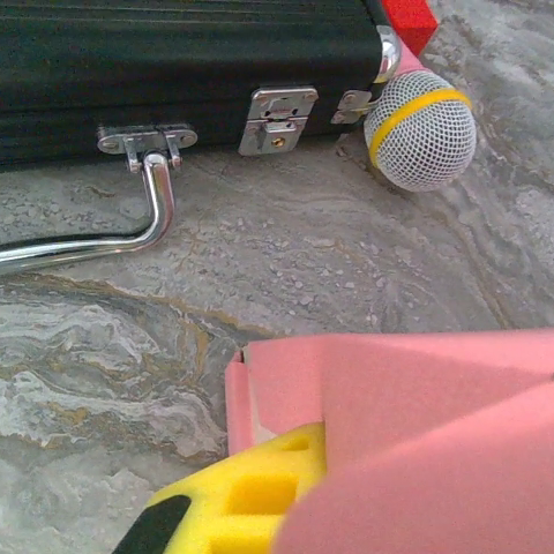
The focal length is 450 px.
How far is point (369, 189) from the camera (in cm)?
23.2
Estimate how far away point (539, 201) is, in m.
0.271
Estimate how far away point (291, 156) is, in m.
0.224
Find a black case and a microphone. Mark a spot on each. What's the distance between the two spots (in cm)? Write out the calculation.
Black case: at (49, 72), depth ≈ 13.2 cm
Microphone: at (418, 127), depth ≈ 19.6 cm
Gap across the image ≈ 12.2 cm
Depth gap = 19.6 - 13.2 = 6.4 cm
Total distance = √(gap across the image² + depth gap²) = √(12.2² + 6.4²) = 13.8 cm
